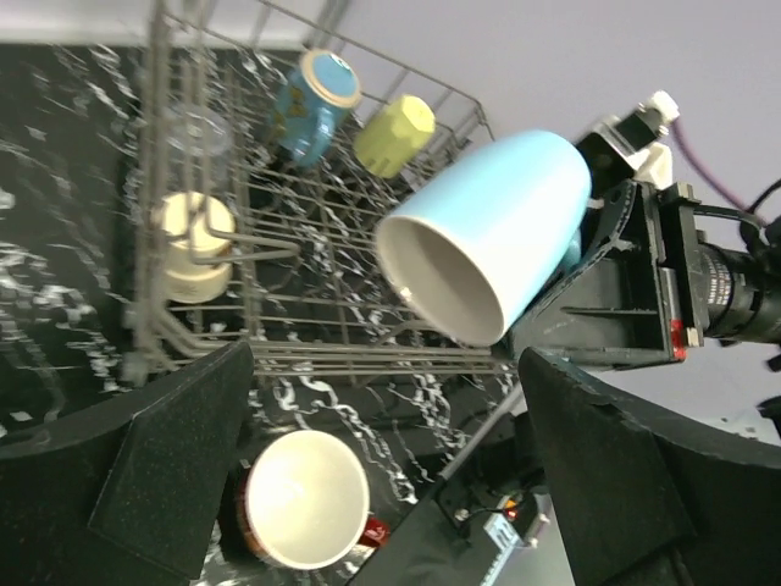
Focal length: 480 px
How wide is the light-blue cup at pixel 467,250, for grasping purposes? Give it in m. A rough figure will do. 0.08
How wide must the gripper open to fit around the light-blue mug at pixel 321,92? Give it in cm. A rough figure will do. 9
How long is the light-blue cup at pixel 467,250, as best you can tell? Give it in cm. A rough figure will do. 12
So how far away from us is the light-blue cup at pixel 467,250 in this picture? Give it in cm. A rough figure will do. 20
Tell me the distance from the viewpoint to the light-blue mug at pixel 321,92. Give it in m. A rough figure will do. 0.57
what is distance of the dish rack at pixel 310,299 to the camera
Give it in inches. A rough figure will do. 23
